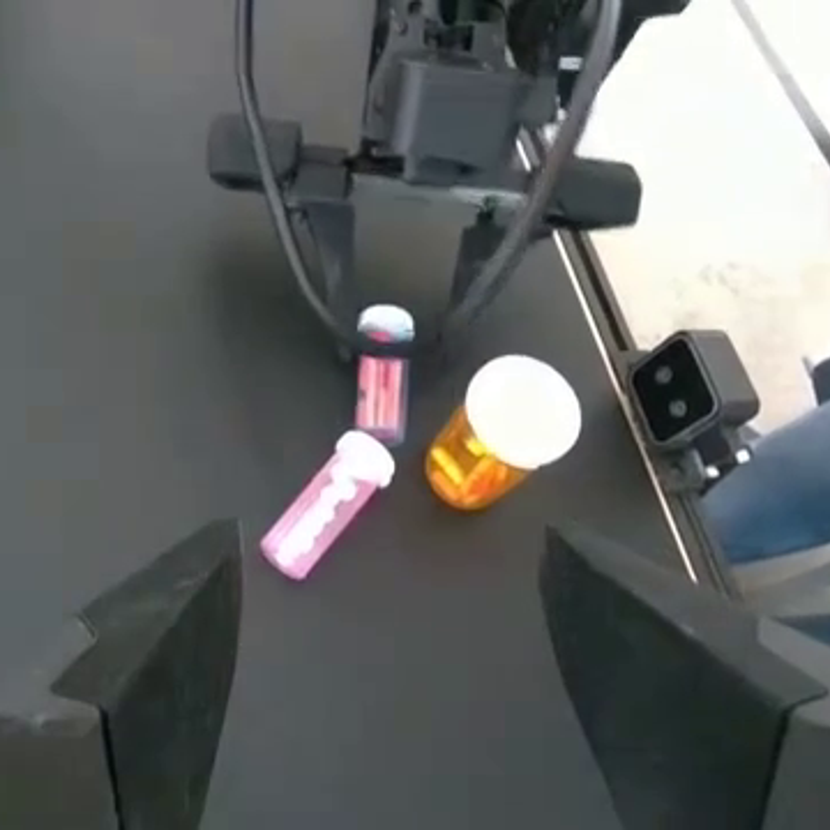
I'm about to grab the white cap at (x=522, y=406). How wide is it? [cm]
about 4.5 centimetres
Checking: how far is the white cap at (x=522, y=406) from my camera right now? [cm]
about 28.7 centimetres
